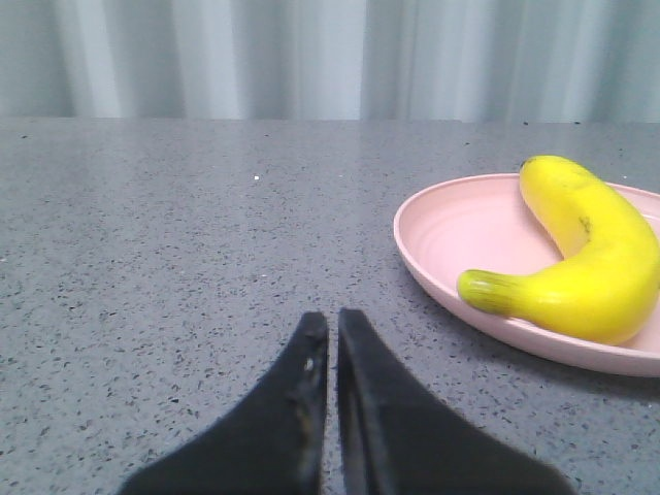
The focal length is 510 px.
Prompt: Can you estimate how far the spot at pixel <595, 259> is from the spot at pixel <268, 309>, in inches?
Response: Around 6.1 inches, point to point.

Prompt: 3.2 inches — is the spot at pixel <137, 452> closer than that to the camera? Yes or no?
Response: No.

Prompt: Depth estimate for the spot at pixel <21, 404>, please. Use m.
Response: 0.201 metres from the camera.

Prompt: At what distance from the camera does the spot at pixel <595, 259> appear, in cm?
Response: 22.5 centimetres or so.

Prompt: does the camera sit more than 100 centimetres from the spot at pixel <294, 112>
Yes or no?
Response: No.

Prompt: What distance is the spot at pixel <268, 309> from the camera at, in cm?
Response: About 26.2 centimetres.

